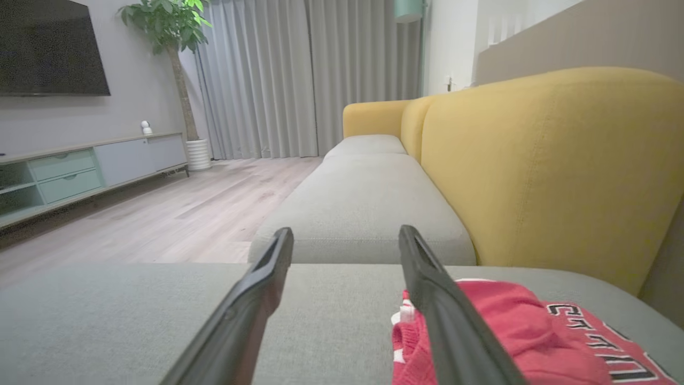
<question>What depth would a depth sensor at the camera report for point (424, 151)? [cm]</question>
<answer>Its depth is about 145.2 cm.</answer>
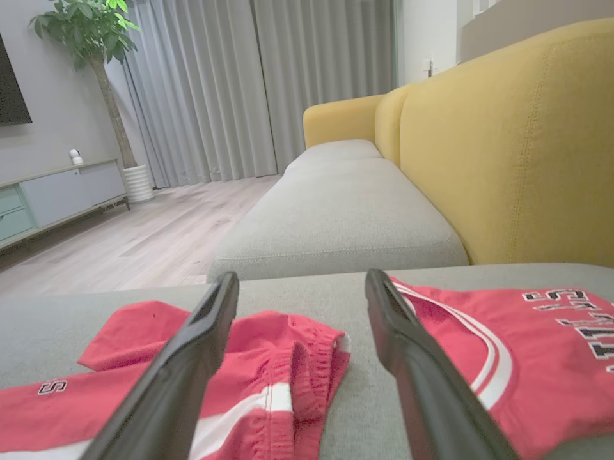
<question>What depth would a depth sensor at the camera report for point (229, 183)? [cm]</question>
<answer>Its depth is about 377.7 cm.</answer>
